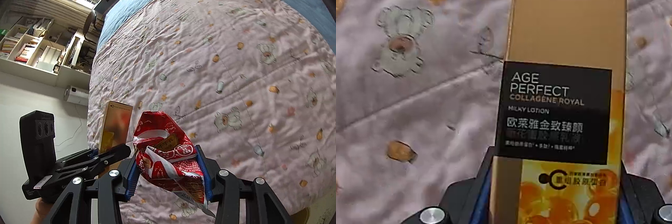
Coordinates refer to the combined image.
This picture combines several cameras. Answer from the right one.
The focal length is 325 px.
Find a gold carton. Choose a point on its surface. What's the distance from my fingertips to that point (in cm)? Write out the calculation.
Where the fingertips would meet: at (550, 158), depth ~ 13.1 cm
Gold carton: at (565, 123), depth ~ 8.8 cm
Ahead = object depth - fingertip depth = 8.8 - 13.1 = -4.3 cm
Right of the fingertips ~ 0.4 cm
Down from the fingertips ~ -2.1 cm
Straight-line distance = sqrt(ahead**2 + right**2 + down**2) = sqrt((-4.3)**2 + 0.4**2 + (-2.1)**2) = 4.8 cm
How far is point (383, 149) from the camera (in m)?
0.215
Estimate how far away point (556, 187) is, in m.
0.085
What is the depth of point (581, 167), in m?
0.086
